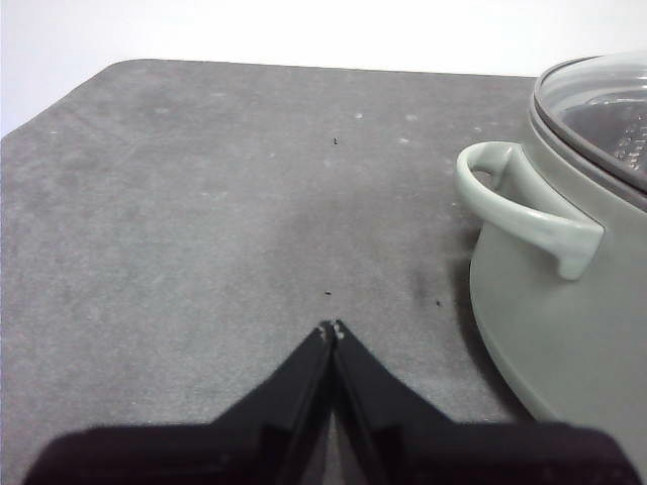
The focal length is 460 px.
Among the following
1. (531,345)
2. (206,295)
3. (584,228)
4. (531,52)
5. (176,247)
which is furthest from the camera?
(531,52)

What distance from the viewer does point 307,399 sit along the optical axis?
8.8 cm

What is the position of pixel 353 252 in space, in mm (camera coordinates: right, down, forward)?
(17, 7, 340)

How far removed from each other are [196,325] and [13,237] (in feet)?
0.570

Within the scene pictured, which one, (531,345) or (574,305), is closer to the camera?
(574,305)

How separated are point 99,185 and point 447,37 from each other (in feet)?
1.765

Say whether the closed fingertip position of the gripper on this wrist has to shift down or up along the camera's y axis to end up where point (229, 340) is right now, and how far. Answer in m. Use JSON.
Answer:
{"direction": "down", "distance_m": 0.030}

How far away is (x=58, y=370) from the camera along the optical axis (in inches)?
9.74

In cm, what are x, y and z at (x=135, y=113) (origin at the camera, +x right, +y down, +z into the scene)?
(-22.7, -15.1, 53.6)

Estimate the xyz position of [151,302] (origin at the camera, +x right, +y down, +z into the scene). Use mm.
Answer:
(-113, 38, 290)

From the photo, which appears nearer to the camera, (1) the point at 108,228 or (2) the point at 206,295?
(2) the point at 206,295

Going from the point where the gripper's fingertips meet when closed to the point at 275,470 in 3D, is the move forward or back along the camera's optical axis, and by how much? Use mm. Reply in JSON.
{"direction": "back", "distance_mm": 69}

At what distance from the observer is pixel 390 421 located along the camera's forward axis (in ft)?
0.254

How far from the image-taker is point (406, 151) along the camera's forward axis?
484 mm

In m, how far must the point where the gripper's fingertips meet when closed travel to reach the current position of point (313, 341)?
0.019

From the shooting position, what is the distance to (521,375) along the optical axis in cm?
22.0

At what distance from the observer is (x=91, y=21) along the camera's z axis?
0.695m

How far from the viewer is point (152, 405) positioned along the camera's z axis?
232 millimetres

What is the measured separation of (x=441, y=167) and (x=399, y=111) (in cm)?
14.9

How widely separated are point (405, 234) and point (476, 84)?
1.355ft

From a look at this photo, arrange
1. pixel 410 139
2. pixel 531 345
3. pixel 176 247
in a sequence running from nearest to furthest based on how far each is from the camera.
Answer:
pixel 531 345 < pixel 176 247 < pixel 410 139

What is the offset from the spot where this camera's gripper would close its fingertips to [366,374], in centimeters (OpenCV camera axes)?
(0.8, 0.1, -3.6)

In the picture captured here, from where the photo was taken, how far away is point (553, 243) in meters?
0.176

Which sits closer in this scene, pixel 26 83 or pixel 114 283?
pixel 114 283

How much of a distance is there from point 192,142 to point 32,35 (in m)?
0.440

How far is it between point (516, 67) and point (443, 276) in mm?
531

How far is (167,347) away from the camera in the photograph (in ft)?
0.860
